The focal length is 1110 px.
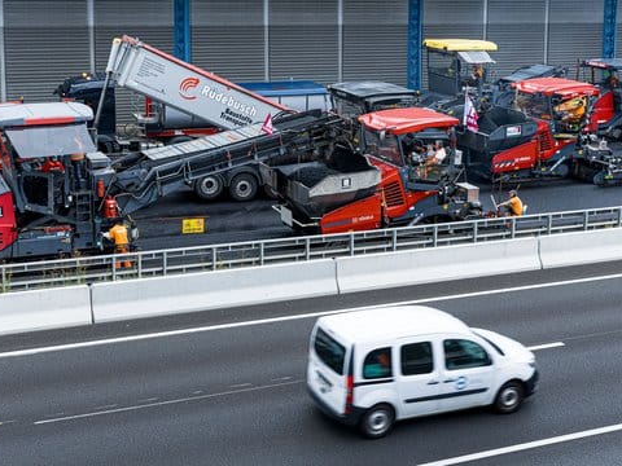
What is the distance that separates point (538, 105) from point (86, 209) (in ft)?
50.4

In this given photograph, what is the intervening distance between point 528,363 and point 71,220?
9946 mm

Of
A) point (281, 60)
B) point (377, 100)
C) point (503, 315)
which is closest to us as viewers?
point (503, 315)

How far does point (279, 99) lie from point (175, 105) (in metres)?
4.49

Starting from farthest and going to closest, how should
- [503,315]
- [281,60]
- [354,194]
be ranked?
[281,60], [354,194], [503,315]

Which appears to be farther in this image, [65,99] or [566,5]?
[566,5]

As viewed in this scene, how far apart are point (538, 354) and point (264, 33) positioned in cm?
2462

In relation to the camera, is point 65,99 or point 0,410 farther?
point 65,99

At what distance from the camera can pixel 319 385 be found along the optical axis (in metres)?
14.8

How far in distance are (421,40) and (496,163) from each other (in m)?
13.8

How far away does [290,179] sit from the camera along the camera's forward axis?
23.9m

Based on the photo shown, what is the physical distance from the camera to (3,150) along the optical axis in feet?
70.0

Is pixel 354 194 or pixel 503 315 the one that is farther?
pixel 354 194

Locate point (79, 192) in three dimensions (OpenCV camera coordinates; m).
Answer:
(-4.47, -0.79, 21.37)

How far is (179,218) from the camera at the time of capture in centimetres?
2689

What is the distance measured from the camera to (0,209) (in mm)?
20855

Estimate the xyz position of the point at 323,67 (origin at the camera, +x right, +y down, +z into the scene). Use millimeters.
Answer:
(451, -6075, 40978)

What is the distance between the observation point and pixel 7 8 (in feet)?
118

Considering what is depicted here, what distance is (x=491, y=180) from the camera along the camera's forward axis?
99.1 feet

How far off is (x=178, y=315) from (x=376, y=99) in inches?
438

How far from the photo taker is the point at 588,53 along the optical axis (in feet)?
150

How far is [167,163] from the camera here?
2481 cm

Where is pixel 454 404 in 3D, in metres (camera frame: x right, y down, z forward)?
(1.91, 2.30, 14.97)
